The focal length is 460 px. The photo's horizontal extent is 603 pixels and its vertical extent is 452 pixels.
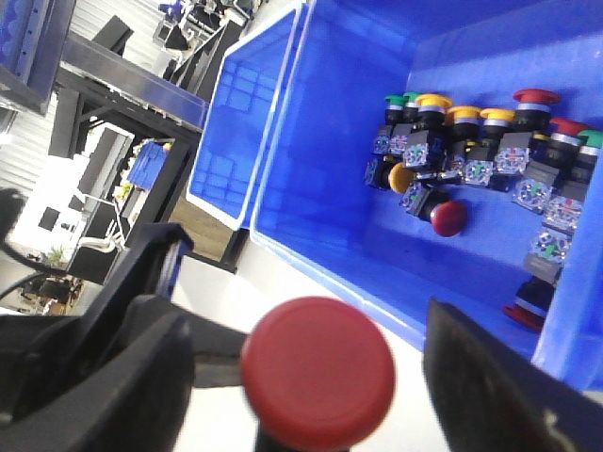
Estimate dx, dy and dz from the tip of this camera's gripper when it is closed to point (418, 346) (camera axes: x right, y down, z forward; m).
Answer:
(0.068, 0.046, 0.160)

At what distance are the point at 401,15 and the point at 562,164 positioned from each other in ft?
0.952

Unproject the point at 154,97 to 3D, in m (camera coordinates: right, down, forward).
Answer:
(-0.293, -0.239, 0.947)

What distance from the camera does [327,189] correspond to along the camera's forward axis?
1.973 feet

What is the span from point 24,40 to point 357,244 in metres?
0.636

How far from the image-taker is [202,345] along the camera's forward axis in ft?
0.535

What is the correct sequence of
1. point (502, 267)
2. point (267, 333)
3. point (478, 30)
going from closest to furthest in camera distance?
point (267, 333), point (502, 267), point (478, 30)

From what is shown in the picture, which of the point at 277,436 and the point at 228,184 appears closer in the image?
the point at 277,436

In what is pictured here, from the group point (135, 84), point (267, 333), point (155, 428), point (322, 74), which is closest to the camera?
point (155, 428)

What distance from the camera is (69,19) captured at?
2.804 feet

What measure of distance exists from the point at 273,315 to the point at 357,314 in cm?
2.1

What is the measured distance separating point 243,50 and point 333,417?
863 millimetres

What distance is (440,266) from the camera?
1.619 feet

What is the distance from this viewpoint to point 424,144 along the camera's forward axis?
1.574 ft

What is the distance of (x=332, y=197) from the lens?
0.606 metres

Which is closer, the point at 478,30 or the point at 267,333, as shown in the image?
the point at 267,333

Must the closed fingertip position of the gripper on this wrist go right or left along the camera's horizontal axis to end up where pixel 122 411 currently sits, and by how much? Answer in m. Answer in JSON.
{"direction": "left", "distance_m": 0.032}

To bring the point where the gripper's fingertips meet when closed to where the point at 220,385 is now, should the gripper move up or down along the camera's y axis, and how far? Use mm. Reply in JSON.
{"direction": "down", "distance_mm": 24}

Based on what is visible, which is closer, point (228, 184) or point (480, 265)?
point (480, 265)

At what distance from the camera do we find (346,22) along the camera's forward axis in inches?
22.96

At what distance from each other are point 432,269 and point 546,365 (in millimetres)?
299

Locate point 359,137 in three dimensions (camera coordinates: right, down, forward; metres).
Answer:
(0.080, -0.103, 0.611)

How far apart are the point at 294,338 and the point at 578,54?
420 millimetres

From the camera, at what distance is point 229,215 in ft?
2.223

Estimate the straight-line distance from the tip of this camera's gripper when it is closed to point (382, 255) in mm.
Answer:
479

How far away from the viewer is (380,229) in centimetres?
60.1

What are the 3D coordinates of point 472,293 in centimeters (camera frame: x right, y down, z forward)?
(16.7, 7.5, 44.6)
